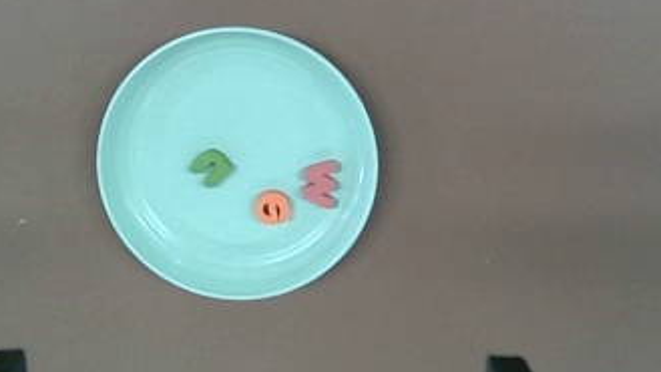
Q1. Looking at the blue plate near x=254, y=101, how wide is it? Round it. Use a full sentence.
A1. The span of the blue plate near x=254, y=101 from edge to edge is 20 cm.

